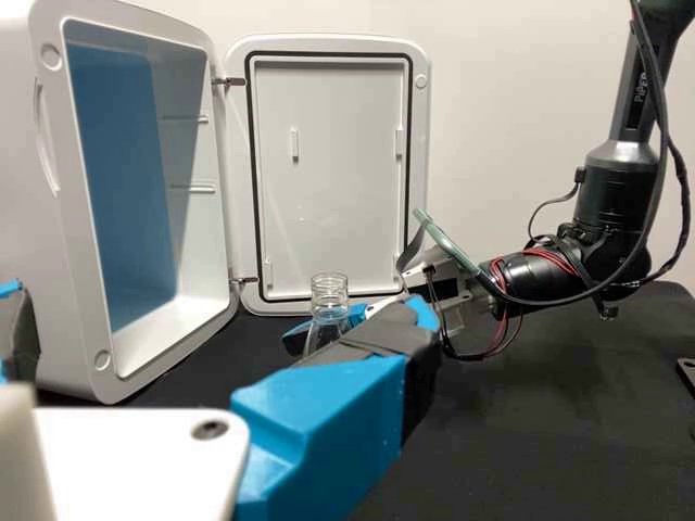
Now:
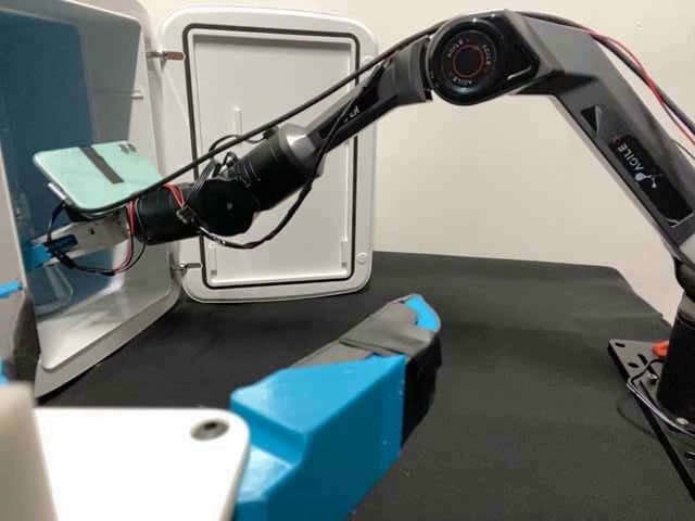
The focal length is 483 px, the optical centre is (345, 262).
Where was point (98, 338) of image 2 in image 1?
[165, 348]
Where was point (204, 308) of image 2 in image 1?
[260, 321]
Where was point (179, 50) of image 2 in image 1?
[242, 76]
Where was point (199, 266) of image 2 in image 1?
[256, 280]
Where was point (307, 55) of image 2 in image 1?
[361, 76]
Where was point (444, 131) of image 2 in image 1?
[496, 145]
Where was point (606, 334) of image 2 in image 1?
[674, 354]
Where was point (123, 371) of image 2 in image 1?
[188, 381]
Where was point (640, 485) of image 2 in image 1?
out of view
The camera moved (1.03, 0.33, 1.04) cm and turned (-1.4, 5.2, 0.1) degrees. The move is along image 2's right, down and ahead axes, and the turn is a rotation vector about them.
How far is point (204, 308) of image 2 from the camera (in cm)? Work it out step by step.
Match in image 1: (260, 321)
Lens distortion: small
Corrected for the turn = (260, 321) rotated by (1.4, -5.2, -0.1) degrees = (214, 310)
Shift in x = 214 - 204 = 10 px
Pixels from centre = 214 - 345 = -131 px
Depth = (focal length · move right - pixels from centre · move ahead) / shift = (483 · 1.03 - (-131) · 1.04) / 10 = (497.49 - (-136.24)) / 10 = 633.73 / 10 = 63.4 cm
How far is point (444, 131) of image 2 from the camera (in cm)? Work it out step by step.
Match in image 1: (496, 145)
Lens distortion: small
Corrected for the turn = (496, 145) rotated by (1.4, -5.2, -0.1) degrees = (450, 135)
Shift in x = 450 - 444 = 6 px, too small to triangulate
Depth ≈ 78.4 cm
